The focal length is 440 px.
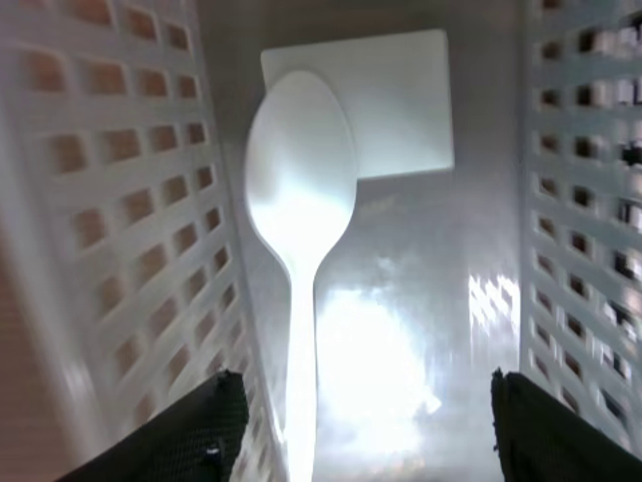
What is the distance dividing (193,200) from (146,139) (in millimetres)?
26

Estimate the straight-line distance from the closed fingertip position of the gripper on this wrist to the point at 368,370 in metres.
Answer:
0.08

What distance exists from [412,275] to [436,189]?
1.31 inches

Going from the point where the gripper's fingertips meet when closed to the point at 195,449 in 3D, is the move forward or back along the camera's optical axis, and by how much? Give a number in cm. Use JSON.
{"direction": "back", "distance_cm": 2.0}

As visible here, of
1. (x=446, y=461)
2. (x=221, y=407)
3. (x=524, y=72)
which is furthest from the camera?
(x=446, y=461)

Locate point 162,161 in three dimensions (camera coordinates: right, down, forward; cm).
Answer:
(-4.0, -2.0, 11.4)

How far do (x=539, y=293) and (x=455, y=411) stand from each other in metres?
0.06

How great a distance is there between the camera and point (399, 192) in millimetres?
152

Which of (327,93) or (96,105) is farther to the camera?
(327,93)

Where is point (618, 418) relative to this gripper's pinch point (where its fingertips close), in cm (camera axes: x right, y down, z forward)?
(7.0, 1.3, 1.3)

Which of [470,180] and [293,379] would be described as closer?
[470,180]

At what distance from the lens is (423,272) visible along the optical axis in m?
0.16

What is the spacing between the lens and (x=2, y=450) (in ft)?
0.64

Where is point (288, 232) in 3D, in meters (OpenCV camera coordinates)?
(-0.011, -0.003, 0.155)

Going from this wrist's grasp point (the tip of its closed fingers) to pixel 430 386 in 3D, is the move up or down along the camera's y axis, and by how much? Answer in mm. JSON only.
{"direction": "down", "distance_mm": 26}

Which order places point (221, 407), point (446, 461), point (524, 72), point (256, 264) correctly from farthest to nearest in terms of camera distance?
point (446, 461), point (256, 264), point (524, 72), point (221, 407)

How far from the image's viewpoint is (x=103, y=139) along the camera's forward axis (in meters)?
0.09

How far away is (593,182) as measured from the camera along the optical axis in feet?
0.36

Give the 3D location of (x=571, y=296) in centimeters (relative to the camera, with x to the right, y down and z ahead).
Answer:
(7.7, 1.7, 12.5)

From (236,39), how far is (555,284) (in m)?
0.13

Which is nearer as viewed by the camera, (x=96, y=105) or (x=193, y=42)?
(x=96, y=105)

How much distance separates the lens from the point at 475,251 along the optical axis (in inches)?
6.12

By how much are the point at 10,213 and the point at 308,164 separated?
0.11 metres

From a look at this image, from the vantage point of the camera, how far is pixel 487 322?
0.16 m

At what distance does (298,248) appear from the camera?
158mm

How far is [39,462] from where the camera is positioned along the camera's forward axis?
0.20 m

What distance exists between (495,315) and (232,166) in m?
0.11
